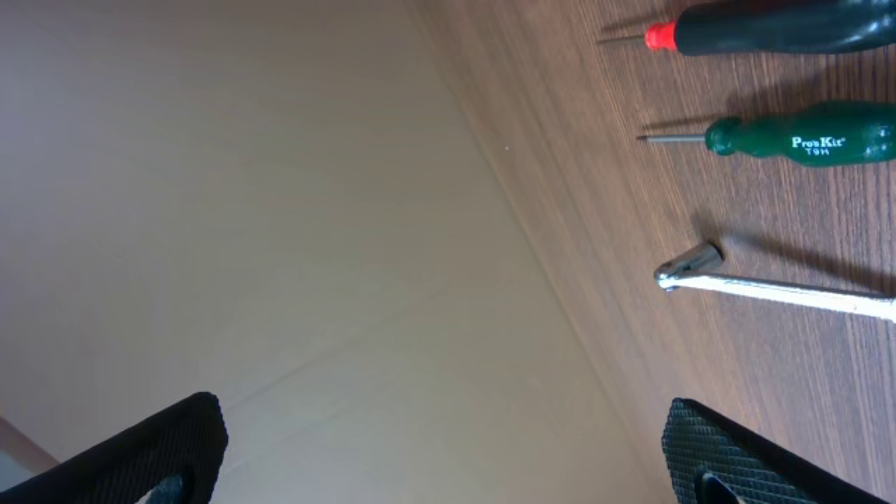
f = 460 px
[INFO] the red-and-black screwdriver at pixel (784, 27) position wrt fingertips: right by 9.8 centimetres, up by 7.6 centimetres, forward by 7.5 centimetres
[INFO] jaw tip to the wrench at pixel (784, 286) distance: 18.9 centimetres
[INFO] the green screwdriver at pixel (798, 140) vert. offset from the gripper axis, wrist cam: up by 4.3 centimetres
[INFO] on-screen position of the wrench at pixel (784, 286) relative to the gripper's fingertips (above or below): above
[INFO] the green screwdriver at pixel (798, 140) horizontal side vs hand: right
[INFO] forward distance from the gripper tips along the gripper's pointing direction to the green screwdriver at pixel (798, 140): 7.7 centimetres
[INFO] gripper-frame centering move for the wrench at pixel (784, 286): right by 15.3 centimetres, down by 2.8 centimetres
